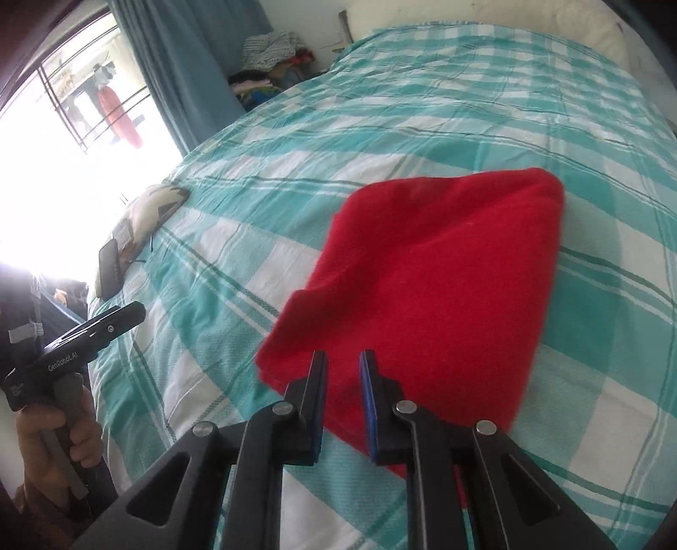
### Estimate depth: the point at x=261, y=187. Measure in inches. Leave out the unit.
15

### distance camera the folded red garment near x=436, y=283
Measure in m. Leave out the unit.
0.16

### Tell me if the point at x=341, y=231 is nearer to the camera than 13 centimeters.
No.

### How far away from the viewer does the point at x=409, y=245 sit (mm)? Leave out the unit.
188

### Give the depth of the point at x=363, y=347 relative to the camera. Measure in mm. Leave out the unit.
156

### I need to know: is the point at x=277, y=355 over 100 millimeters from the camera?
Yes.

